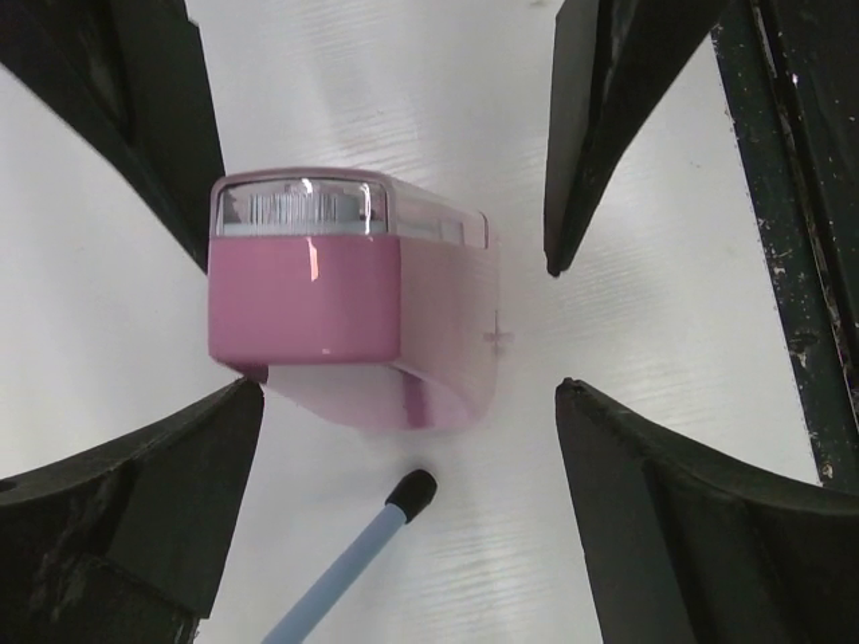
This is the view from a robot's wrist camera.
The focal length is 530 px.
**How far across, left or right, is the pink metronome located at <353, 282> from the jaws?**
Left by 9 mm.

